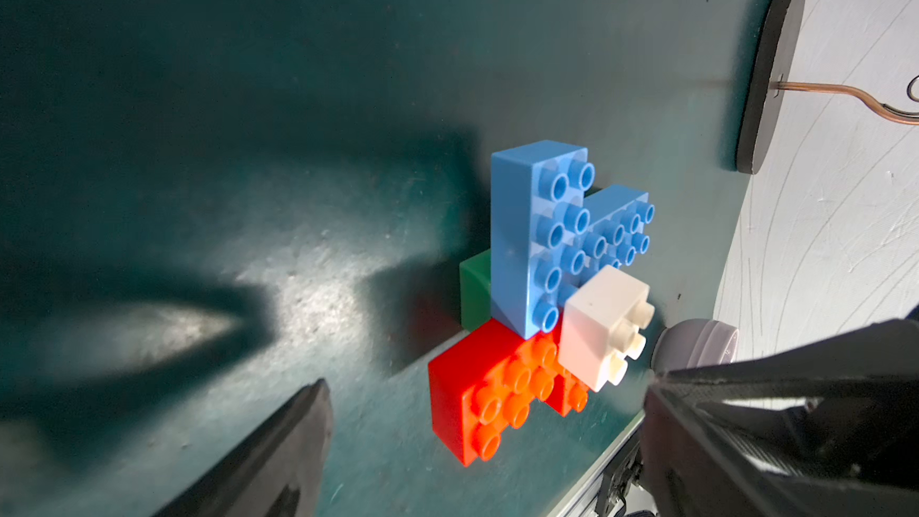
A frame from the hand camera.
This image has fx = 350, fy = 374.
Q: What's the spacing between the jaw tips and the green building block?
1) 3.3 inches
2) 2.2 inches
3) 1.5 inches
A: 2
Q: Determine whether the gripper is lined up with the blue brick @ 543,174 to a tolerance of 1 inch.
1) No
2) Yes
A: 1
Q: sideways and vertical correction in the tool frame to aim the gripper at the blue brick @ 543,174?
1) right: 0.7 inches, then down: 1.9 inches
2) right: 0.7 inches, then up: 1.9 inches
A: 2
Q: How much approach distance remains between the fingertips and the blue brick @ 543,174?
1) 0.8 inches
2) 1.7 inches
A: 2
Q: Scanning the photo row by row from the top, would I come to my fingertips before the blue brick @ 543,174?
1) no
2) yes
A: 1
